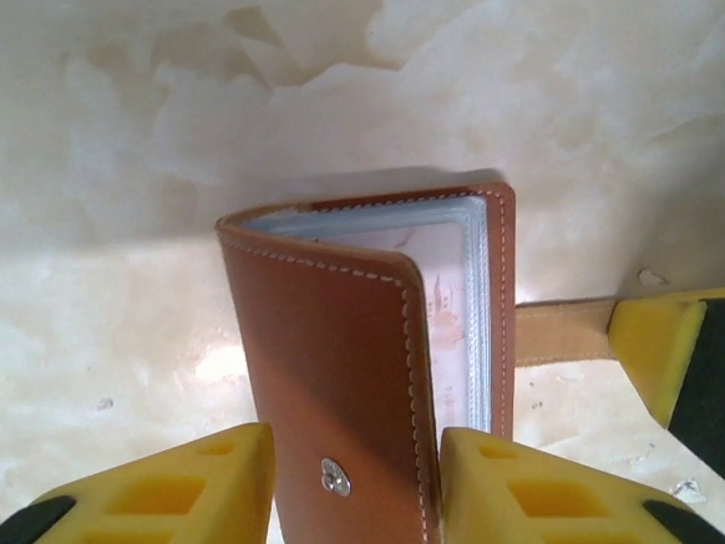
If I'm looking through this camera, how far away is the marble-look table seen at <125, 117>? 12.7 cm
how far the marble-look table seen at <125, 117> from the brown card holder seen at <338, 341> 8.4 cm
Depth ordering question: the surface at <348, 154> in front of the brown card holder seen at <338, 341> relative to the camera? Yes or no? No
Need depth of the surface at <92, 280> from the camera. 13.9 cm
I want to know how far the surface at <268, 147> is from the camera. 13.3 cm
What's the distance to the surface at <417, 296> from the camera position? 8.3 cm
The surface at <300, 334> nearer to the lens than the surface at <222, 304>? Yes or no? Yes
